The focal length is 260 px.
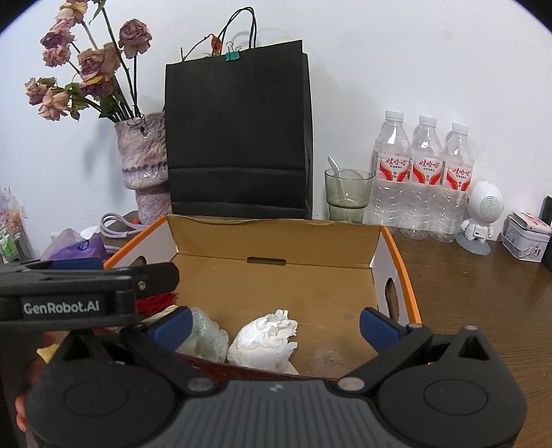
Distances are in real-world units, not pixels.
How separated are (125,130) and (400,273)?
1.664ft

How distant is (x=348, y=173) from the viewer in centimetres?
45.5

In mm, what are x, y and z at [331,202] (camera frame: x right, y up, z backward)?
(93, 80, -435)

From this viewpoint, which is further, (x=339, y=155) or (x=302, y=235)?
(x=339, y=155)

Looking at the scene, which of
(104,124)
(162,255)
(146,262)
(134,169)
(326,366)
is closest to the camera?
(326,366)

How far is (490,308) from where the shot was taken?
0.851ft

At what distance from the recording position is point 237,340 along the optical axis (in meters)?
0.225

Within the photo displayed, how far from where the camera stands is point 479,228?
1.230ft

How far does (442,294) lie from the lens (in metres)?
0.297

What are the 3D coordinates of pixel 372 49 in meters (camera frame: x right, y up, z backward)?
(0.166, 0.348, -0.325)

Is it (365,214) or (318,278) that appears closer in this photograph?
(318,278)

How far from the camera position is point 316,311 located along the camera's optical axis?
29.1 cm

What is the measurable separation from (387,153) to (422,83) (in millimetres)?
161

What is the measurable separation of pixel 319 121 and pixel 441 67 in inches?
10.42

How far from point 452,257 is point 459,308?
0.457ft

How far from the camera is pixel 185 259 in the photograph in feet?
1.284

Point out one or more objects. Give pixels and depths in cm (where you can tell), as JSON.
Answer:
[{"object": "tin", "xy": [526, 237]}, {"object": "glass", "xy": [346, 194]}, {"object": "tissue", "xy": [265, 336], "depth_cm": 21.9}, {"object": "box", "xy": [276, 237], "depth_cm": 35.5}]

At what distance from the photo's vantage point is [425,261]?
0.369m
